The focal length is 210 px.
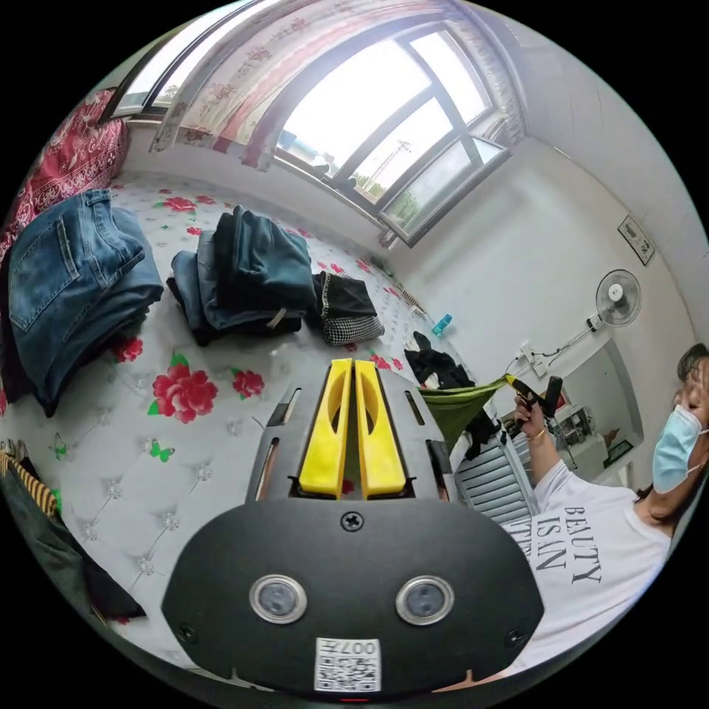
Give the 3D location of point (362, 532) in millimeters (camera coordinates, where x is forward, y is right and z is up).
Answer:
(45, 2, -46)

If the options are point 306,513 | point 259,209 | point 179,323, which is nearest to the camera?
point 306,513

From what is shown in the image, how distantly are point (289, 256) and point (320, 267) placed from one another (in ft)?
2.141

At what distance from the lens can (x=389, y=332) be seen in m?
1.212

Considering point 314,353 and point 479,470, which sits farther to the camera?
point 479,470

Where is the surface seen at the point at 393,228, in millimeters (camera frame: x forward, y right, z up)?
(1690, 340, 1232)

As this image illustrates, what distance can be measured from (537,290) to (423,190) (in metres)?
1.354

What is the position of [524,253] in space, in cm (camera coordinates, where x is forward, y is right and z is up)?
(129.8, 144.5, 92.7)

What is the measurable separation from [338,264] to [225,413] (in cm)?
123.4

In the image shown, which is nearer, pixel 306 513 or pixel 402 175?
pixel 306 513

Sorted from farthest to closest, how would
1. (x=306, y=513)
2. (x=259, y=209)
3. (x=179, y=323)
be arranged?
(x=259, y=209)
(x=179, y=323)
(x=306, y=513)

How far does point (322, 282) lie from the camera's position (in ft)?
2.228

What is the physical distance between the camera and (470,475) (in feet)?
5.358

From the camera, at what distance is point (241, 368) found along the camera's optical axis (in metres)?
0.494

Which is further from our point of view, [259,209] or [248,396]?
[259,209]

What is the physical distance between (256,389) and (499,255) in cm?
205.1

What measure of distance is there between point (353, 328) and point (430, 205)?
1.623 metres

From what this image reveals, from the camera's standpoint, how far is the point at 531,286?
4.323ft

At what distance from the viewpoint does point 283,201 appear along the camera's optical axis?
119.7cm

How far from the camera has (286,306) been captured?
541mm

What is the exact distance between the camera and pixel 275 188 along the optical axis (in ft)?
3.555

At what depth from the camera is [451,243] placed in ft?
5.580

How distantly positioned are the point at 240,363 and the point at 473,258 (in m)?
2.006
